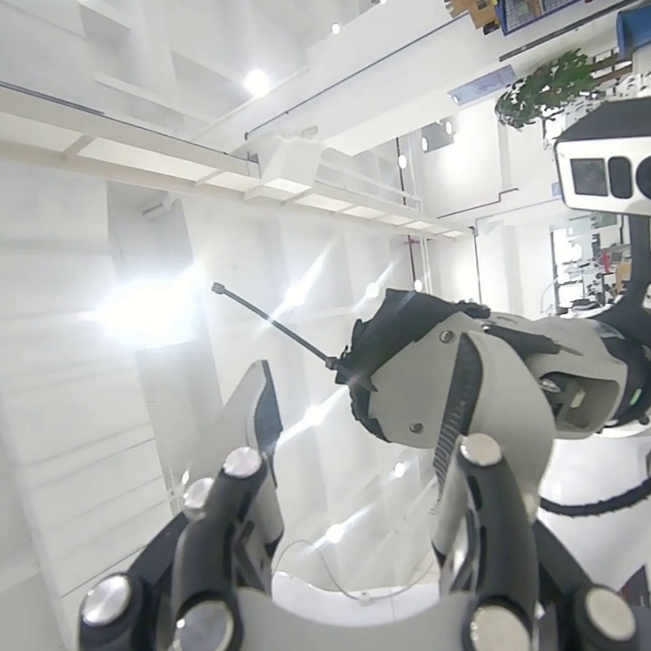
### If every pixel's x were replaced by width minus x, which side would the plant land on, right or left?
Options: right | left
left

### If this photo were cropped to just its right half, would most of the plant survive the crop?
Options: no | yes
yes

